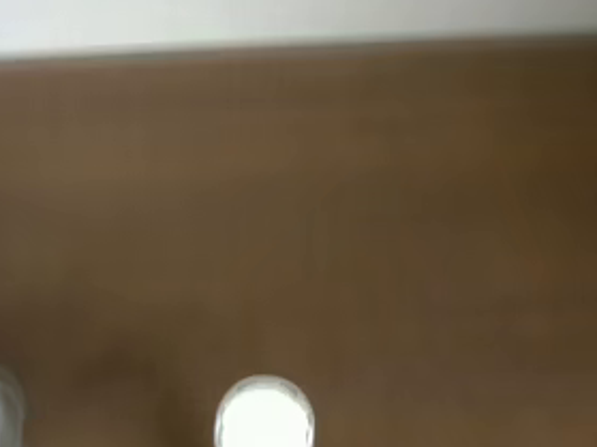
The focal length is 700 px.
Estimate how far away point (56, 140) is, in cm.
52.6
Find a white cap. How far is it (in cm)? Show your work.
Location: (266, 418)
Edge pixels: (215, 430), (313, 430)
Span in the image = 313 − 215 = 98 px
Real span ≈ 3.4 cm
Distance = focal length × real span ÷ span in the image = 700 × 3.4 ÷ 98 = 24.3 cm
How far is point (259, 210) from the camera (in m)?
0.480
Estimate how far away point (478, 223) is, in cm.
46.9
